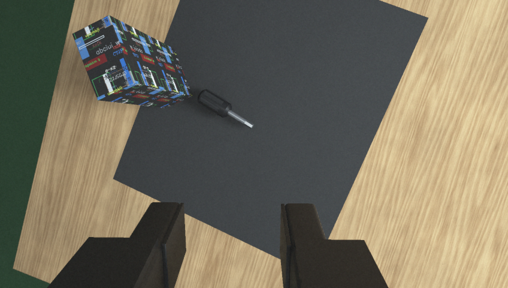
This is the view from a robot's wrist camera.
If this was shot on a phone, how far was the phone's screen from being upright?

~79 deg

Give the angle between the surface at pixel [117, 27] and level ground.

~89 deg

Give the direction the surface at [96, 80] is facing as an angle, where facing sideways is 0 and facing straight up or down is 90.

~90 deg

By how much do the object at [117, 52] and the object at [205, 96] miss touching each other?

~1 cm

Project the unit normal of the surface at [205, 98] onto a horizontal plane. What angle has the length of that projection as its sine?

~6 deg

